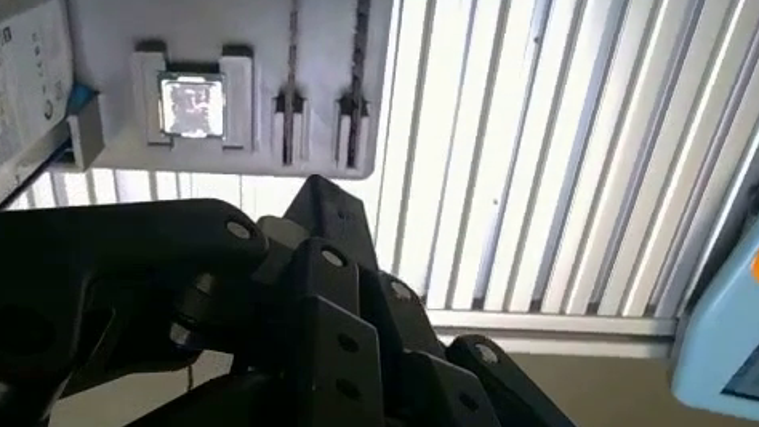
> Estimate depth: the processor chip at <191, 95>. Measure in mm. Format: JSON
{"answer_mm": 343}
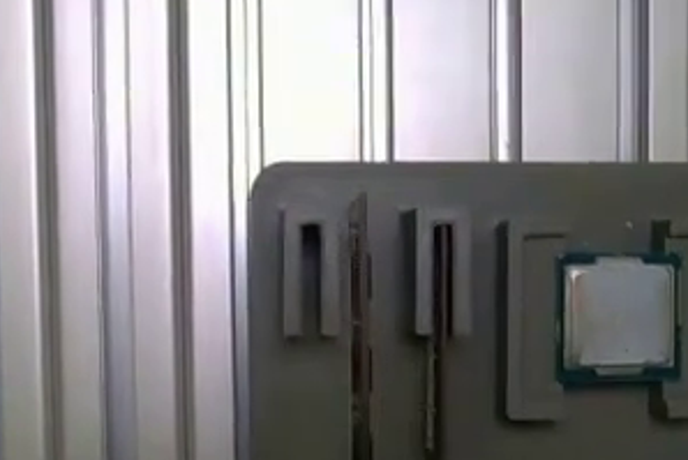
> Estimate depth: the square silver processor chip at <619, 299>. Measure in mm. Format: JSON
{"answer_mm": 258}
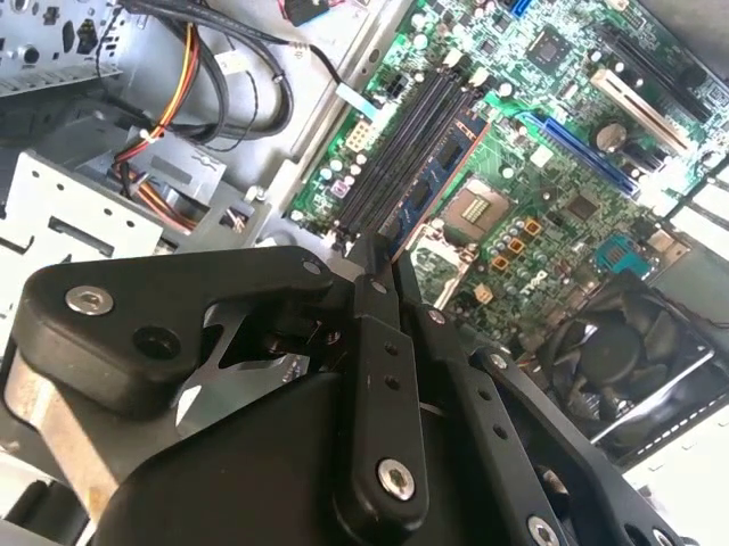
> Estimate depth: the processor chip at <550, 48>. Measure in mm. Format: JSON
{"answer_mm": 289}
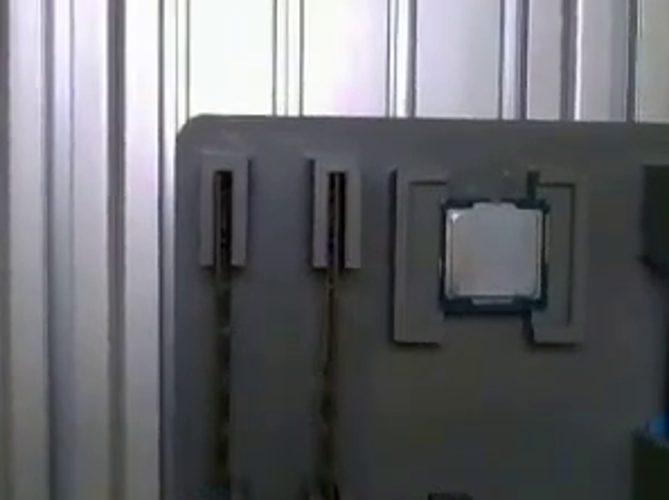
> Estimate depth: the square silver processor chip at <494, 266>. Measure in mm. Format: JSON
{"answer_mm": 292}
